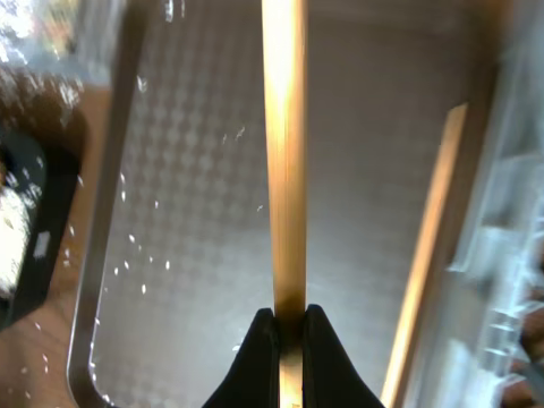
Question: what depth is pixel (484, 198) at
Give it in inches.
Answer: 8.7 inches

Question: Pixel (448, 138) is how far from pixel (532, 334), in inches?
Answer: 6.0 inches

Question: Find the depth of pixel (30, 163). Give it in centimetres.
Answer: 36.9 centimetres

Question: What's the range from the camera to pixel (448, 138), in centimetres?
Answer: 26.0 centimetres

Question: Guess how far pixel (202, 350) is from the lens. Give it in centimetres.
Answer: 32.4 centimetres

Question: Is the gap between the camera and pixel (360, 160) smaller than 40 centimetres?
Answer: yes

